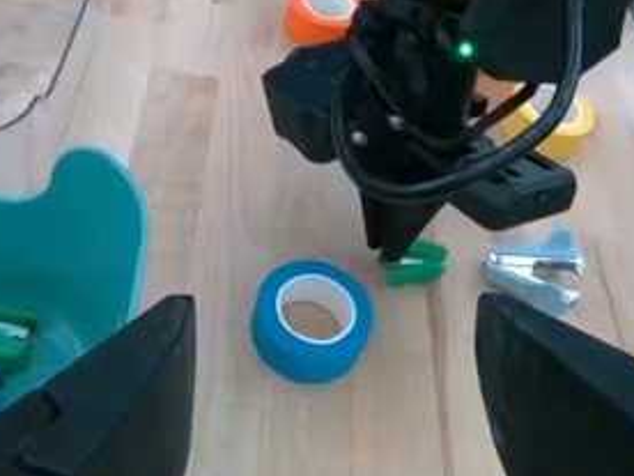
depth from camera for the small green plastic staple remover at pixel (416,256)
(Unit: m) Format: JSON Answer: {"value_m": 0.440}
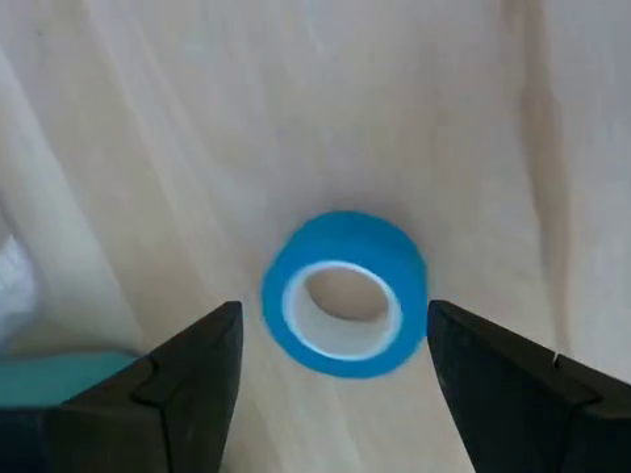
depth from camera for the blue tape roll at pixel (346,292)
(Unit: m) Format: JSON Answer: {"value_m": 0.183}
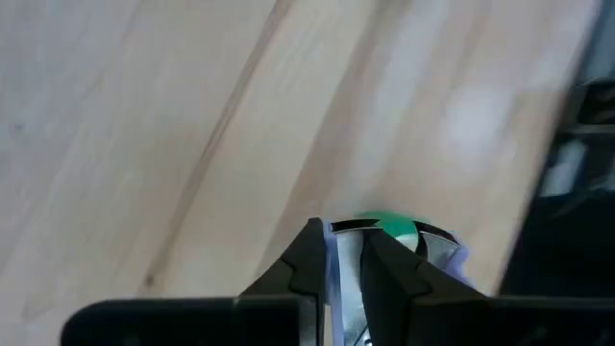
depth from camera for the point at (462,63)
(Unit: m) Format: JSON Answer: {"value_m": 0.195}
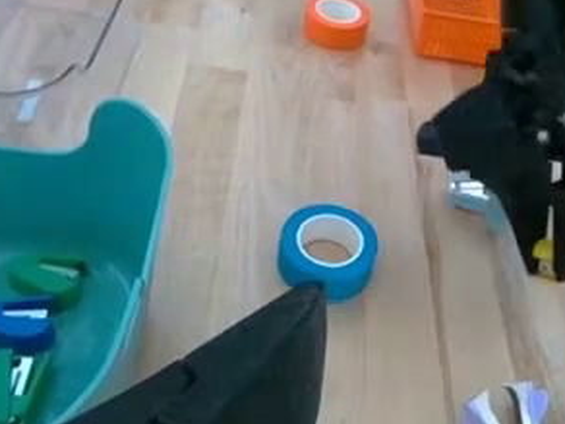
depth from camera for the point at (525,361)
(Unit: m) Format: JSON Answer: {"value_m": 0.373}
